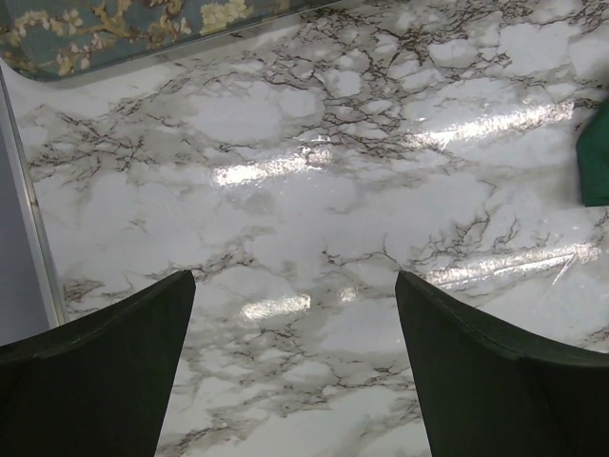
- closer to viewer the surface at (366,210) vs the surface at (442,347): the surface at (442,347)
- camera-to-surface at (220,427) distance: 36 centimetres
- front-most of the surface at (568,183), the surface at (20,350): the surface at (20,350)
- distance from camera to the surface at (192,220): 33 centimetres
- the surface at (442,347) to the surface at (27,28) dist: 40 centimetres
